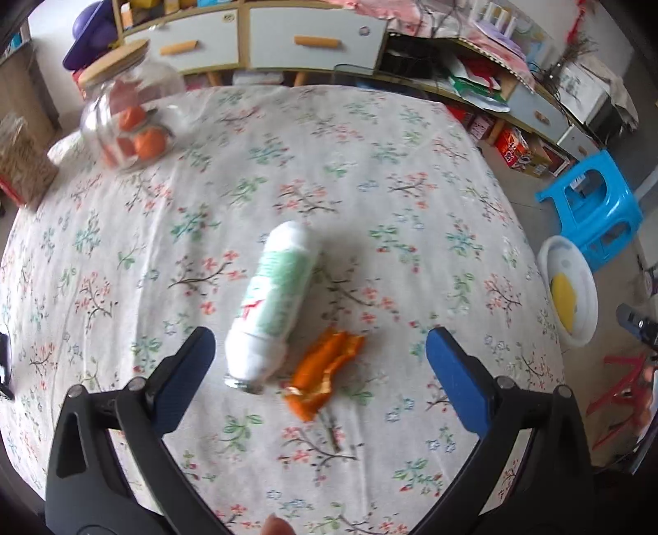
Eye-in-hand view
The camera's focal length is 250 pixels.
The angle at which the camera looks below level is 66 deg.
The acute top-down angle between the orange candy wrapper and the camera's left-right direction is 58 deg.
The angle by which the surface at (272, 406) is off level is 0 deg.
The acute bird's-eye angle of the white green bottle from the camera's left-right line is 74 deg.
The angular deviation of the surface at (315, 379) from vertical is 88 deg.
